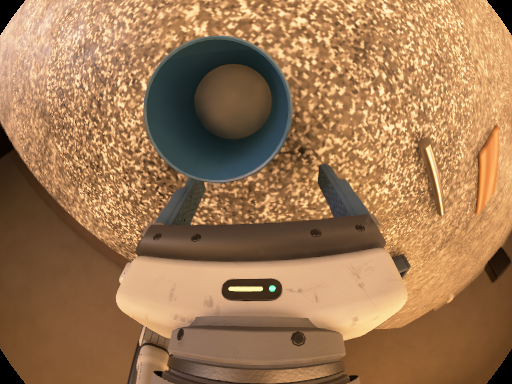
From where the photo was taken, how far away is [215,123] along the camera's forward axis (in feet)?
0.468

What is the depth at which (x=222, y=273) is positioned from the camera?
57 mm

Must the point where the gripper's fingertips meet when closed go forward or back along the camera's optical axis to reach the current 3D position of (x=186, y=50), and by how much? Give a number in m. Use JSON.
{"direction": "back", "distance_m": 0.100}

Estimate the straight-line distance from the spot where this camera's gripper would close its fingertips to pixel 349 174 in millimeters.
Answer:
96

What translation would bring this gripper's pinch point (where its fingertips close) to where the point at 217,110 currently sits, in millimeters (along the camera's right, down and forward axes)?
(-36, -54, -27)

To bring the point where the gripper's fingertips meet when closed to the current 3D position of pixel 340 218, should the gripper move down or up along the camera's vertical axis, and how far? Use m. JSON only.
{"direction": "down", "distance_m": 0.026}

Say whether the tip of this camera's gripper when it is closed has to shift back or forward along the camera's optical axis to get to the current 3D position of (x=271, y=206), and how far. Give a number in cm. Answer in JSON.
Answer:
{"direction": "forward", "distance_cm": 3.6}

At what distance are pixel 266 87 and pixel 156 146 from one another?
93 millimetres

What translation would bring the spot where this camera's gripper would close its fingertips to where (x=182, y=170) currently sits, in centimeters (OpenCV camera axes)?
(-4.5, 0.2, -6.9)

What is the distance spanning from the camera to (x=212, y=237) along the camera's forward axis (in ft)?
0.239

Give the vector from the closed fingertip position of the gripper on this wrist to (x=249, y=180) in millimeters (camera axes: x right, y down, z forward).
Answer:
(-10, 2, 19)

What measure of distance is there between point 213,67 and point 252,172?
92mm

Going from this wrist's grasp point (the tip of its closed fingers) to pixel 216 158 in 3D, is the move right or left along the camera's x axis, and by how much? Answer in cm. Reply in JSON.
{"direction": "left", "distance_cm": 3.0}

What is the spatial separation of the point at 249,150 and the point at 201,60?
68 millimetres

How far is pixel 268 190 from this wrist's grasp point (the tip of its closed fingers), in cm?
2.9

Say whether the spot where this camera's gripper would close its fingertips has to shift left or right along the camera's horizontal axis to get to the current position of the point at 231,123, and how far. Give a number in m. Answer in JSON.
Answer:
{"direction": "left", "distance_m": 0.024}

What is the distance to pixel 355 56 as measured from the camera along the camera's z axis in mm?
110

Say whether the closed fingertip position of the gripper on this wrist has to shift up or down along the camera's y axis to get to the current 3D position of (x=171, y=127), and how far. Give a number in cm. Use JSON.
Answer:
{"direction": "up", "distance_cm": 2.7}

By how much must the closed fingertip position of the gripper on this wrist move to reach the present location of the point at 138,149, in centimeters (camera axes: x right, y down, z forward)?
(-13.1, -3.2, 0.1)

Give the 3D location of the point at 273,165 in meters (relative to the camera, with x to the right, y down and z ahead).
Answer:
(0.017, -0.026, 0.173)
